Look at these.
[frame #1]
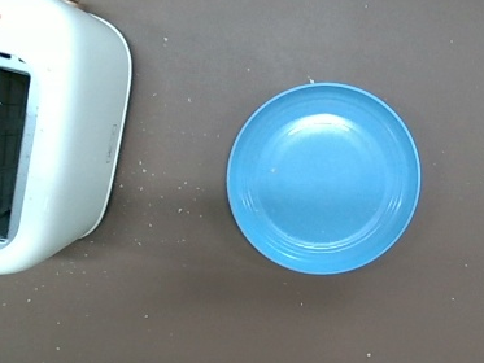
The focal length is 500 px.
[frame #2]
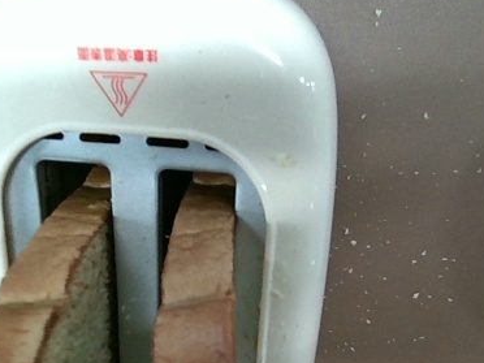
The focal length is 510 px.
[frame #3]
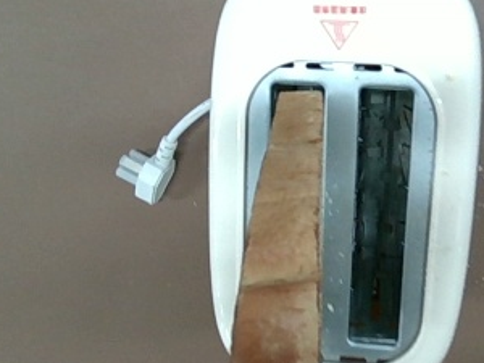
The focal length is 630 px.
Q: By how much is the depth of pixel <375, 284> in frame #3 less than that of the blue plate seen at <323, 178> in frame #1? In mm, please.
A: 213 mm
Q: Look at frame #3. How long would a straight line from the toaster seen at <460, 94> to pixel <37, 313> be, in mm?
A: approx. 403 mm
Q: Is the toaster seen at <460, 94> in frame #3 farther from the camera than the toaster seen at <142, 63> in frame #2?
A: yes
